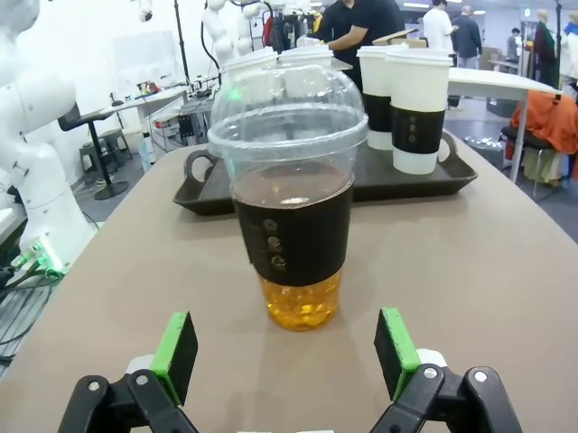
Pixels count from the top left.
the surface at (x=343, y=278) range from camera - 0.281 m
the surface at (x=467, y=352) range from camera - 0.195 m
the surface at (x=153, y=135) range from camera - 2.341 m
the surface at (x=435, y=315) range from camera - 0.230 m
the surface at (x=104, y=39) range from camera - 2.870 m
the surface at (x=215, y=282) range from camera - 0.293 m
